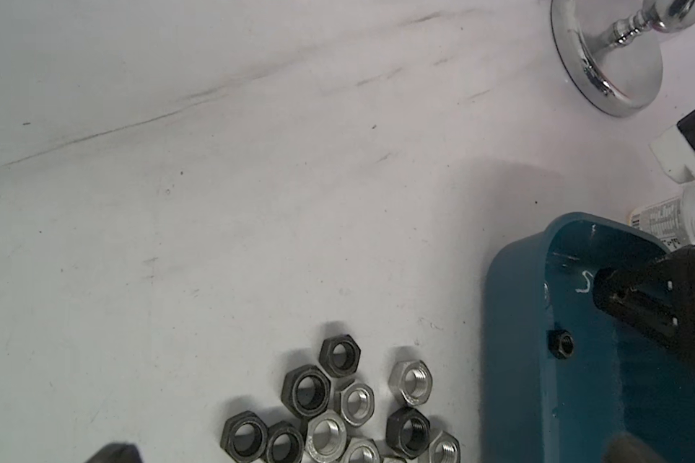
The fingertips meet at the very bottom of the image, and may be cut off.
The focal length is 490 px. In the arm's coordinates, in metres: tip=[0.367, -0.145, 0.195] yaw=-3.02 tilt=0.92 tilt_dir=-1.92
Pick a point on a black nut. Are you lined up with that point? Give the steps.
Black nut: at (307, 385)
Where the gripper would land, going straight down: (170, 395)
Offset right in the picture ≈ 0.075 m
Offset up in the picture ≈ 0.002 m
Picture right, in the arm's axes = (cos(yaw), sin(yaw)) = (cos(-3.02), sin(-3.02)) = (-0.993, -0.121)
Picture up, in the arm's axes = (-sin(yaw), cos(yaw)) = (0.121, -0.993)
Move = offset right * picture right + offset up * picture up = 0.075 * (-0.993, -0.121) + 0.002 * (0.121, -0.993) = (-0.074, -0.011) m
Goal = tip + move = (0.367, -0.145) + (-0.074, -0.011) = (0.293, -0.156) m
Length of the move = sqrt((-0.074)^2 + (-0.011)^2) = 0.075 m
Lined up (within 0.02 m)? 0.075 >= 0.02, so no
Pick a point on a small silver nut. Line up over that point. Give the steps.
Small silver nut: at (408, 382)
Where the gripper would land, going straight down: (170, 395)
Offset right in the picture ≈ 0.143 m
Offset up in the picture ≈ 0.002 m
Picture right, in the arm's axes = (cos(yaw), sin(yaw)) = (cos(-3.02), sin(-3.02)) = (-0.993, -0.121)
Picture up, in the arm's axes = (-sin(yaw), cos(yaw)) = (0.121, -0.993)
Move = offset right * picture right + offset up * picture up = 0.143 * (-0.993, -0.121) + 0.002 * (0.121, -0.993) = (-0.142, -0.019) m
Goal = tip + move = (0.367, -0.145) + (-0.142, -0.019) = (0.225, -0.164) m
Length of the move = sqrt((-0.142)^2 + (-0.019)^2) = 0.143 m
Lined up before the move (within 0.02 m)? 0.143 >= 0.02, so no
